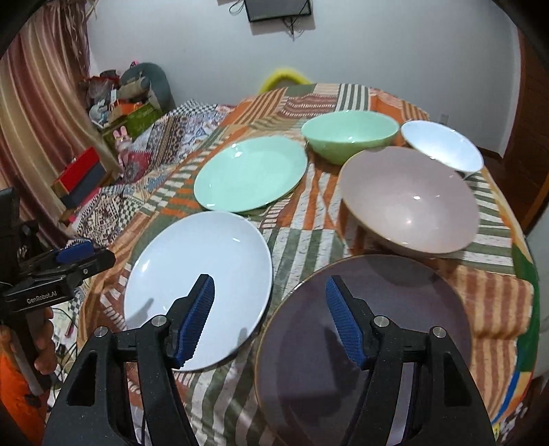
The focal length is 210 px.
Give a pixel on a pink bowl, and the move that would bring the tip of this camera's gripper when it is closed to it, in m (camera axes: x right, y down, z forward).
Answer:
(408, 199), offset (0.163, -0.070, 0.078)

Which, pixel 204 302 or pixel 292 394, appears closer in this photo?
pixel 204 302

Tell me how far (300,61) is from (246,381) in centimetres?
156.5

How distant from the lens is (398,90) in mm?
1052

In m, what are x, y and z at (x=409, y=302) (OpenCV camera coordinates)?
(0.120, 0.063, 0.143)

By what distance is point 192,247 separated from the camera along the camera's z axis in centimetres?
25.2

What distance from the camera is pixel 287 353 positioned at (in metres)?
0.146

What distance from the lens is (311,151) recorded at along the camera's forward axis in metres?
0.303

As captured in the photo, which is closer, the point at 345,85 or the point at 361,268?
the point at 361,268

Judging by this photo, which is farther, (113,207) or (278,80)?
(278,80)

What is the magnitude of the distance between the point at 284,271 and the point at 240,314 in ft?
0.191

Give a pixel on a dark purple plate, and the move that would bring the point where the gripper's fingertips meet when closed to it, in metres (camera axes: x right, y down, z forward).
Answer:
(308, 349), offset (0.031, 0.058, 0.016)

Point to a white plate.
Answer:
(202,271)

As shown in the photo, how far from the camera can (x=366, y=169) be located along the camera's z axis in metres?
0.215

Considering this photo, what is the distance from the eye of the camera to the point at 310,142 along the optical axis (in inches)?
10.40

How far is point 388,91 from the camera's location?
108.6cm

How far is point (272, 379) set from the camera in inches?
5.26

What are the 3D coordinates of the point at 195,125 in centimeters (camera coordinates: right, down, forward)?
(-31.4, -43.8, 79.4)

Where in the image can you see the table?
(491,274)

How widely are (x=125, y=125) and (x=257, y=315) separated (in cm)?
158.8

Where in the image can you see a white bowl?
(443, 144)

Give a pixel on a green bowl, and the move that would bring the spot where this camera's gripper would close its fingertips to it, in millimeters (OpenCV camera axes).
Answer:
(348,134), offset (130, -190, 177)

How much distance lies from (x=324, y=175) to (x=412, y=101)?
1.535 m
